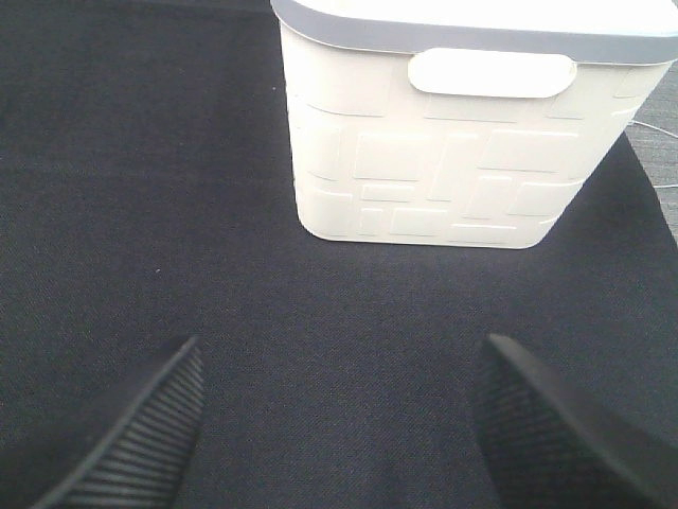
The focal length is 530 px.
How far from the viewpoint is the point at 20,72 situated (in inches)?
21.98

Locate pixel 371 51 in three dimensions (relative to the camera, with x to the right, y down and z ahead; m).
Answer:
(0.017, -0.098, 0.281)

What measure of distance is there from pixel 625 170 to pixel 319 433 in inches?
15.63

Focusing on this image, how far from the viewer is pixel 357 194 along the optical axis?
15.24 inches

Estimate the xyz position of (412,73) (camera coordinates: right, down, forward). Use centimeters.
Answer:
(4.0, -8.8, 28.8)

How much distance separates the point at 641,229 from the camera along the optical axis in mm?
481

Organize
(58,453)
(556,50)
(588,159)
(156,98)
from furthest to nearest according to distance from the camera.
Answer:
(156,98)
(588,159)
(556,50)
(58,453)

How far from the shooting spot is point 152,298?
40.3 centimetres

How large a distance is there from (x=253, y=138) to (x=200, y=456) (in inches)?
11.78

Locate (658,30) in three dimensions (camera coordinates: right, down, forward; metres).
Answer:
(0.162, -0.105, 0.272)

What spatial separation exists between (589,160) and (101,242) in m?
0.370

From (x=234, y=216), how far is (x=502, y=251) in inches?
9.13

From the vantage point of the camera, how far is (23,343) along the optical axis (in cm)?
37.4

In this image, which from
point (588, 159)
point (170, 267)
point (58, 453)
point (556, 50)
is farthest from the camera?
point (170, 267)

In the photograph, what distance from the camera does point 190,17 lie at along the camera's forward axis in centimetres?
64.6

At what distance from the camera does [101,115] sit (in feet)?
1.726

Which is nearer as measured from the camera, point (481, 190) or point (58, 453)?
point (58, 453)

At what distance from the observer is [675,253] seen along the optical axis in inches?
18.35

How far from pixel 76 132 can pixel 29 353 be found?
0.231 m

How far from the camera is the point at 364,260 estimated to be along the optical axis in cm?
43.8

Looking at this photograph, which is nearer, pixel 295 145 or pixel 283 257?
pixel 295 145

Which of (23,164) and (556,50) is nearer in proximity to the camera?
(556,50)

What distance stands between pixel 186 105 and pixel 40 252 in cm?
20.7
